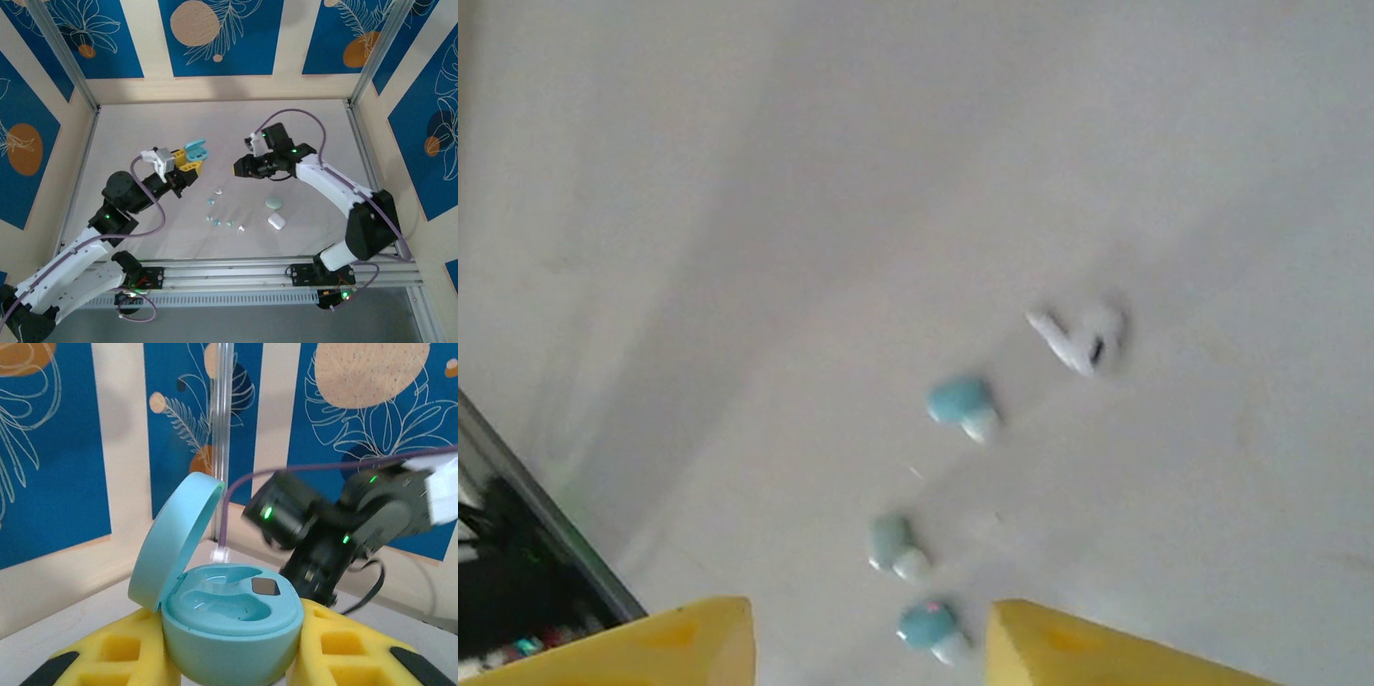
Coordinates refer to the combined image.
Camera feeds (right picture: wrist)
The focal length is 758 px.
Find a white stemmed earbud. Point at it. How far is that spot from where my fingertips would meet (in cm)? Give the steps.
Where the fingertips would meet: at (869, 633), depth ≈ 9.4 cm
White stemmed earbud: at (1074, 337), depth ≈ 23.9 cm
Forward = object depth − fingertip depth = 23.9 − 9.4 = 14.5 cm
Right of the fingertips ≈ 6.6 cm
Down from the fingertips ≈ -4.2 cm
Total distance = √(forward² + right² + down²) = √(14.5² + 6.6² + (-4.2)²) = 16.5 cm
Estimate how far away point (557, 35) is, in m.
0.473
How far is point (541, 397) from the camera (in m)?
0.501
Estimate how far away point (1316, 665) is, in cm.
19.8
